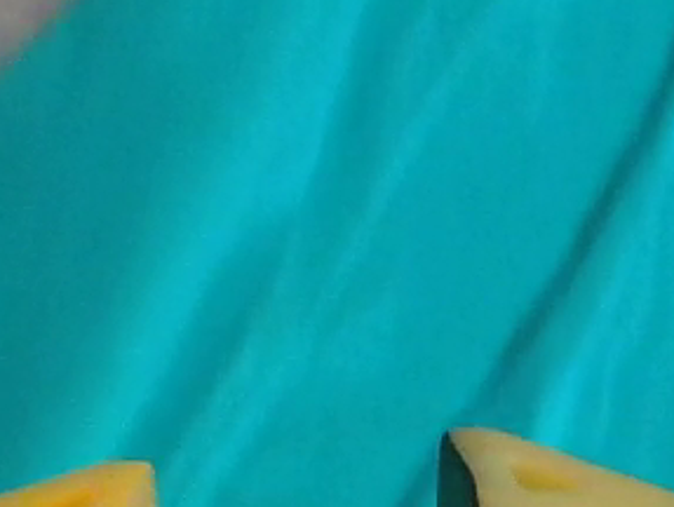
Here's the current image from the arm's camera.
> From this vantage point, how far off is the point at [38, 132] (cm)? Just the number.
16.2
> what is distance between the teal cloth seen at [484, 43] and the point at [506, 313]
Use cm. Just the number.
6.0
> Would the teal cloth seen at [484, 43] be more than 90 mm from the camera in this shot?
Yes.
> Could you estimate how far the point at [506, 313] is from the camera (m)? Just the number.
0.213
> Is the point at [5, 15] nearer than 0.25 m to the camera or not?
Yes.
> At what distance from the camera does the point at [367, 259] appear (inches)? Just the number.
7.7
